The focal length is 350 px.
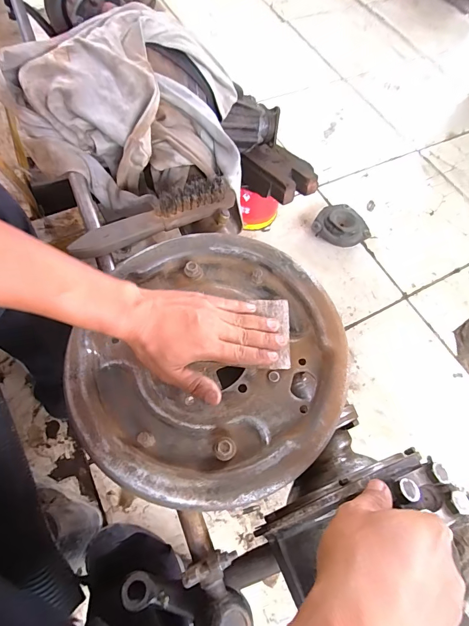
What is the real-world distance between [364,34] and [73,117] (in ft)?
3.955

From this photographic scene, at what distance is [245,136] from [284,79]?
24.35 inches

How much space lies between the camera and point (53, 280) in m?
0.300

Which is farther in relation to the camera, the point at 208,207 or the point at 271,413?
the point at 208,207

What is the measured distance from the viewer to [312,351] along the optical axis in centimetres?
38.6

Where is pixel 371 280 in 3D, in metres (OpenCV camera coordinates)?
(0.339, -0.080, 0.862)

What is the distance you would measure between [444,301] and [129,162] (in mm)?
760

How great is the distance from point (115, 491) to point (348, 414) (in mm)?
472

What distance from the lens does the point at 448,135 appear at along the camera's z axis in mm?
1063

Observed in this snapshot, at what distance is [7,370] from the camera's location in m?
0.702

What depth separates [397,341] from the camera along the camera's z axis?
2.610ft

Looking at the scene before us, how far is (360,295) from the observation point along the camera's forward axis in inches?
33.21

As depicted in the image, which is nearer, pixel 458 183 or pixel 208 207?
pixel 208 207

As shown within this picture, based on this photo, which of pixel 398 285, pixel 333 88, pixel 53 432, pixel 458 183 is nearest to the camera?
pixel 53 432

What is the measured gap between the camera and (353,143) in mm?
1049

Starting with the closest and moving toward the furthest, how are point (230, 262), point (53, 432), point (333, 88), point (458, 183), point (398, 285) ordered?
point (230, 262) < point (53, 432) < point (398, 285) < point (458, 183) < point (333, 88)

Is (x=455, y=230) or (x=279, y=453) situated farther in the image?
(x=455, y=230)

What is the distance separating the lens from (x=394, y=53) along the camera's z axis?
1213 millimetres

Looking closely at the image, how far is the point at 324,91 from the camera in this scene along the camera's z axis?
1.128 metres

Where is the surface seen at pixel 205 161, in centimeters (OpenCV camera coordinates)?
(-4.3, -22.9, 52.8)

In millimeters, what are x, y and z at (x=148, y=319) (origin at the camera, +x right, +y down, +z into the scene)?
(-83, 6, 338)

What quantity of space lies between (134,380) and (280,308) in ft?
0.594

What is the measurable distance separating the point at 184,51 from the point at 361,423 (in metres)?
0.727
